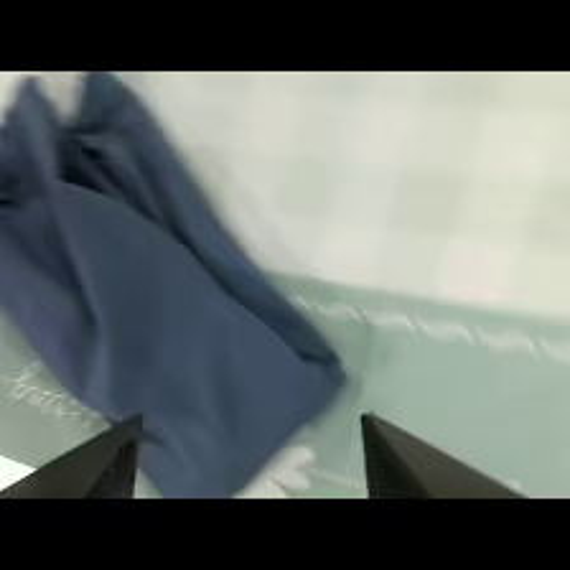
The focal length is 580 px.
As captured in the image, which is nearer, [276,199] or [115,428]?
[115,428]

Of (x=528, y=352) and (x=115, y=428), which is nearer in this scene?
(x=115, y=428)

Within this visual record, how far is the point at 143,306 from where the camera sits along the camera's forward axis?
1.447 feet

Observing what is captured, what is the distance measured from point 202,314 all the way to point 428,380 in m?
0.167

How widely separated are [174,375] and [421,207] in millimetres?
213

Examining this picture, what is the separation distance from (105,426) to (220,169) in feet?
0.773

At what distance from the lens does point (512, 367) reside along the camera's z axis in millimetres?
348

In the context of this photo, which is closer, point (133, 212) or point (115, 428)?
point (115, 428)

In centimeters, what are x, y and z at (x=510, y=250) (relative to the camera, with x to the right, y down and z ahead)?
(15.4, -3.9, 34.2)

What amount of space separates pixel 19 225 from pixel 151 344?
151 millimetres

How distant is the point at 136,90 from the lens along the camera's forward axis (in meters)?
0.447

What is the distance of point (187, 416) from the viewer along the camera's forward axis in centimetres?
44.0

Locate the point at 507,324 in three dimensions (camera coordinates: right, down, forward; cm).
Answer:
(15.4, 0.5, 34.6)

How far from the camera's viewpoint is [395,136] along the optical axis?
365 millimetres

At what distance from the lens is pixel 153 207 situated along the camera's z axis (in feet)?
1.446

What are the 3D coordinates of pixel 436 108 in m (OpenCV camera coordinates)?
(0.114, -0.126, 0.353)

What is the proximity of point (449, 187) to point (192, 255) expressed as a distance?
18.5 cm

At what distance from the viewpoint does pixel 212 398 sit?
1.419 feet

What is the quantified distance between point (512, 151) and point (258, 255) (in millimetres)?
173

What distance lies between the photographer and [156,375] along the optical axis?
1.463ft

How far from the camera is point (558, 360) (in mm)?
336
